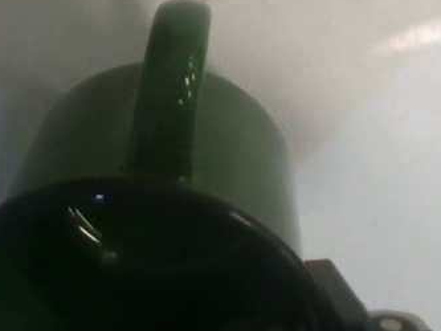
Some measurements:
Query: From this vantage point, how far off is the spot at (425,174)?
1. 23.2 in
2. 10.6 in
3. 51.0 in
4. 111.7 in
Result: 2
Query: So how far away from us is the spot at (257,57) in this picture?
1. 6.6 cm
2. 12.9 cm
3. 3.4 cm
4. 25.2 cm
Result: 4
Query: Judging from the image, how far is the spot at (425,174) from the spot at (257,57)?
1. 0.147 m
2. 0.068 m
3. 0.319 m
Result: 2
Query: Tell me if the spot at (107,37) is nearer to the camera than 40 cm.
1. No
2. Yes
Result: 2
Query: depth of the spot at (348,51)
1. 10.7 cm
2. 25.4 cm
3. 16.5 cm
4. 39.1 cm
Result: 2
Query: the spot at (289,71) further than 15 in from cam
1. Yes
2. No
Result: 2
